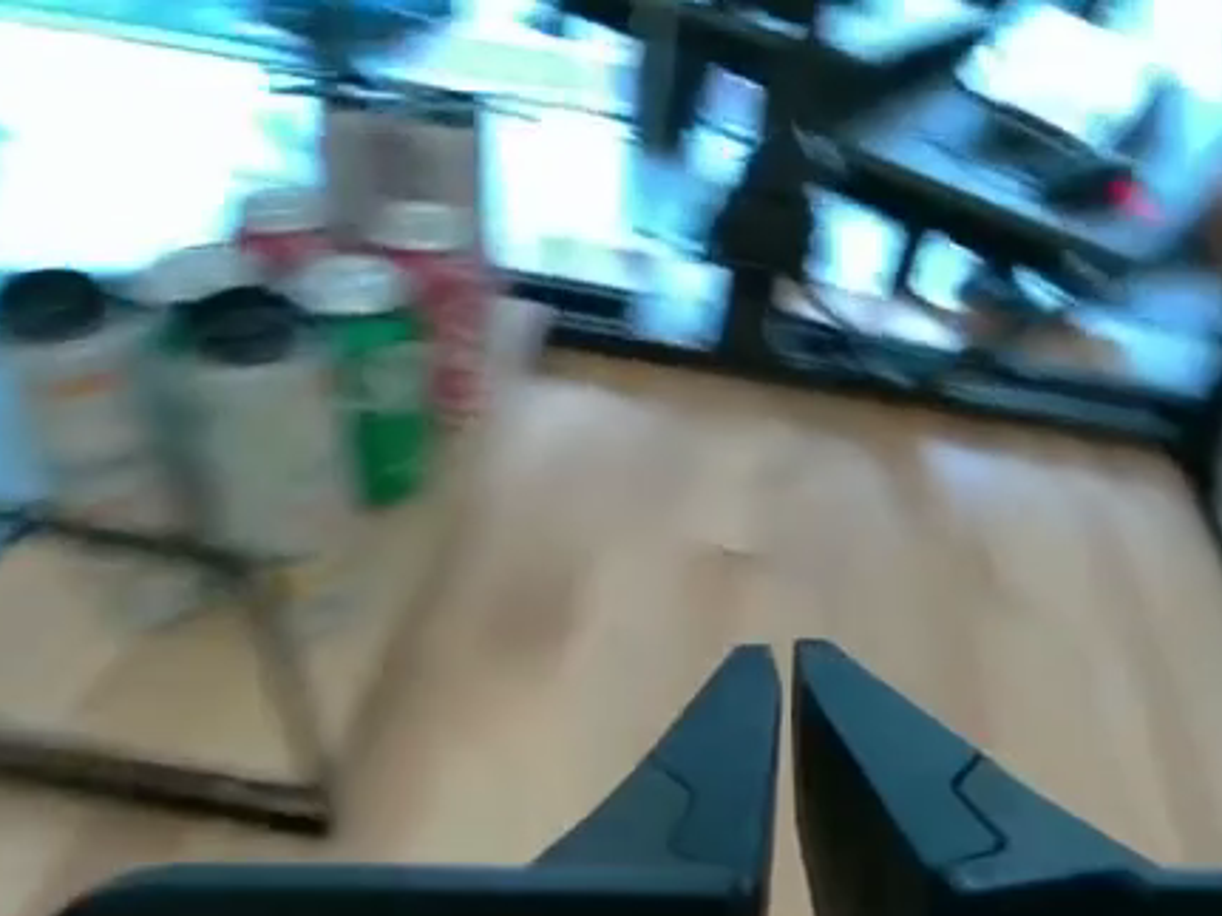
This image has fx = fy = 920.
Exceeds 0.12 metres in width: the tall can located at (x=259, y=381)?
no
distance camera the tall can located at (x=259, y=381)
0.332 metres
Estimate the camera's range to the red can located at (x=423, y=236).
0.473 metres
